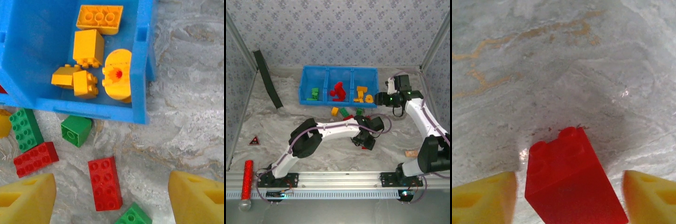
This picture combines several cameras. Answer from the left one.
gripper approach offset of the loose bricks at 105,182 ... 10.2 centimeters
